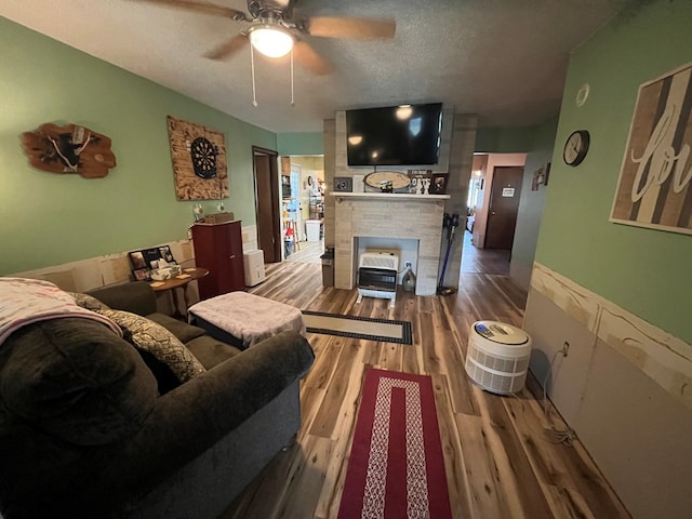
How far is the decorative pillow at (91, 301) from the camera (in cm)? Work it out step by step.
Opposite edges: (68, 292), (104, 309)
Actual span ≈ 21.0 cm
Span in pixels = √((104 - 68)² + (309 - 292)²) = 40 px
Focal length ≈ 270 px
Depth = focal length · actual span / span in pixels = 270 · 21.0 / 40 = 141.8 cm
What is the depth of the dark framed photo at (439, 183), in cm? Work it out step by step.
Opposite edges: (438, 173), (438, 194)
Actual span ≈ 27.4 cm
Span in pixels = 194 - 173 = 21 px
Depth = focal length · actual span / span in pixels = 270 · 27.4 / 21 = 352.3 cm
